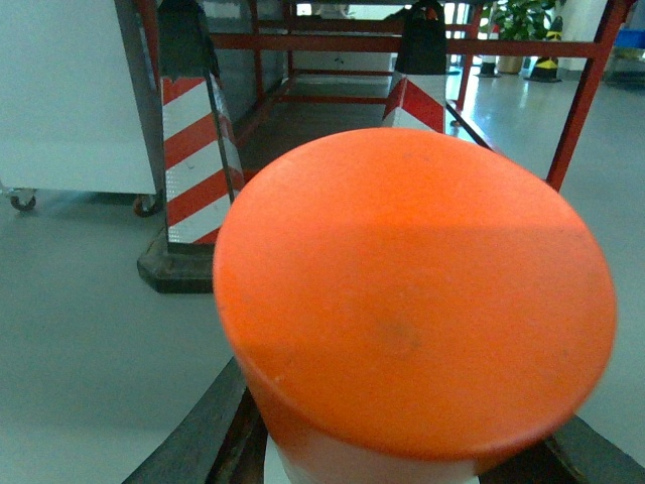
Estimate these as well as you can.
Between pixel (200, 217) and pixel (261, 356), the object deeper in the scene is pixel (200, 217).
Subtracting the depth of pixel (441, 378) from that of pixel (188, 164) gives 895 millimeters.
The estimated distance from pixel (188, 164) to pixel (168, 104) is 139 millimeters.
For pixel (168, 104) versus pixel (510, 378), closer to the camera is pixel (510, 378).
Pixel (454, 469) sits 67 millimeters from the camera.
